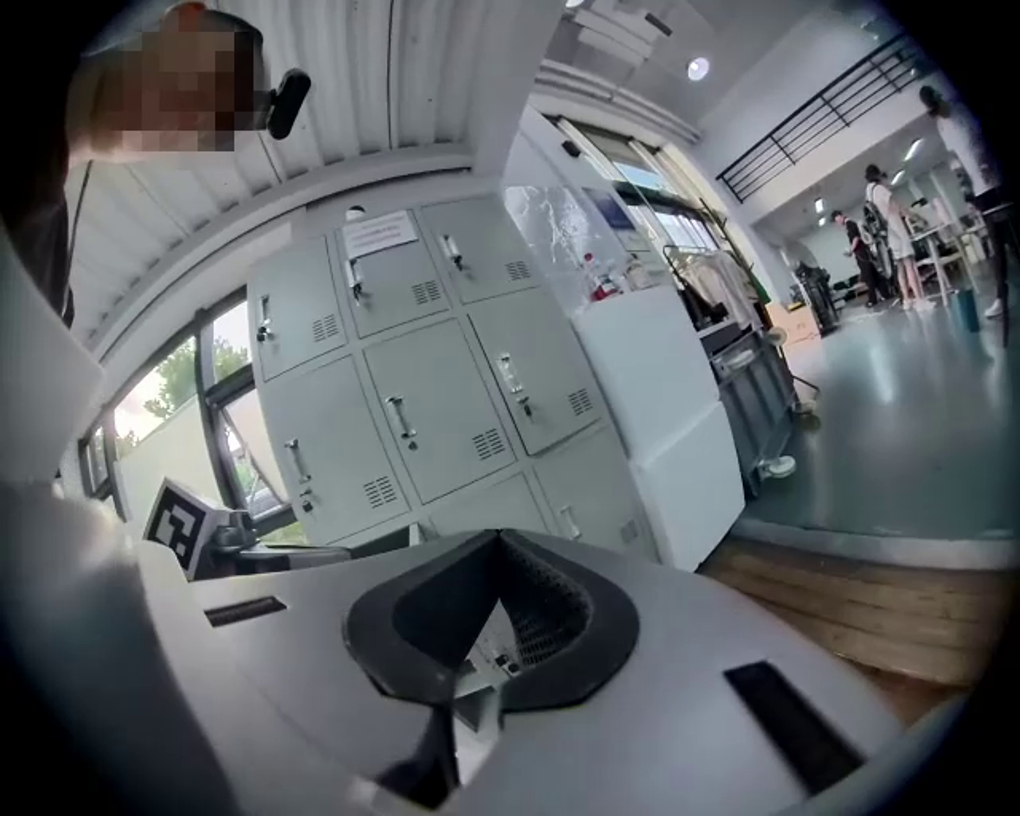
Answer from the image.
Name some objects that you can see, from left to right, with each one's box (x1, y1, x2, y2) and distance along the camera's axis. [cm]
- white cabinet: [249, 190, 653, 558]; 58.2 cm
- gray metal locker: [261, 357, 408, 545]; 50.4 cm
- gray metal locker: [336, 231, 449, 338]; 58.7 cm
- gray metal locker: [365, 320, 515, 502]; 58.3 cm
- gray metal locker: [422, 196, 539, 303]; 67.4 cm
- gray metal locker: [430, 473, 548, 536]; 59.7 cm
- gray metal locker: [470, 288, 604, 454]; 66.4 cm
- gray metal locker: [536, 427, 655, 559]; 65.4 cm
- white cabinet: [574, 287, 719, 461]; 70.7 cm
- clear plastic bottle: [585, 253, 623, 301]; 80.6 cm
- white cabinet: [633, 402, 744, 571]; 66.7 cm

